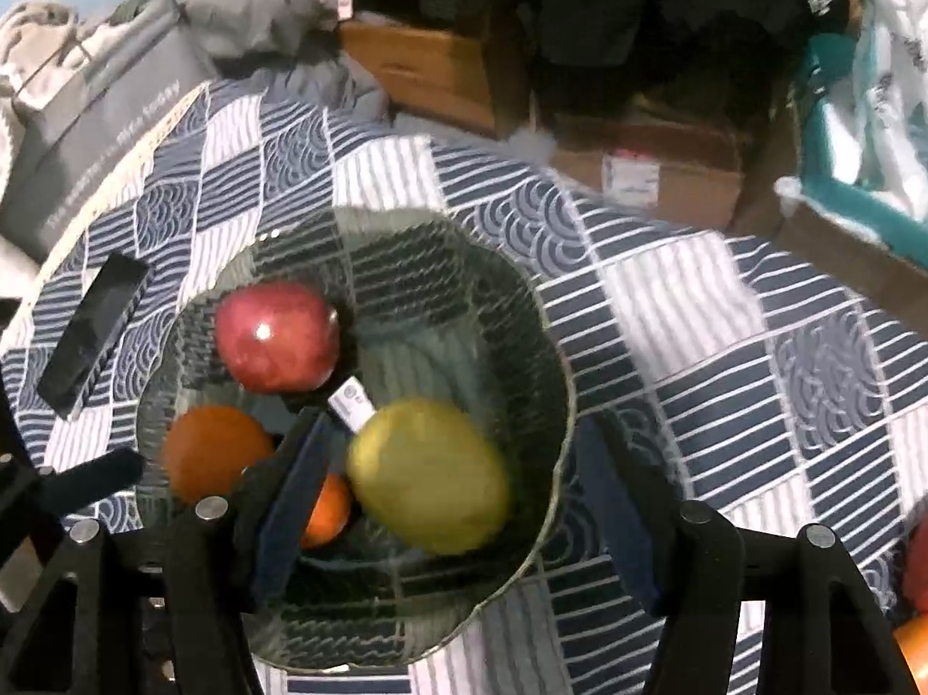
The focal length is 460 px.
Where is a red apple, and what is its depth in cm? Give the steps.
Location: (277, 329)
Opposite edges: (277, 281), (277, 392)
Size in the image = 392 - 281 = 111 px
Physical size ≈ 5.7 cm
Depth = focal length · physical size / size in the image = 460 · 5.7 / 111 = 23.6 cm
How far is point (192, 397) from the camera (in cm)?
27.8
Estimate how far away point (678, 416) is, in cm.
19.5
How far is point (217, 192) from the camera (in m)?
0.365
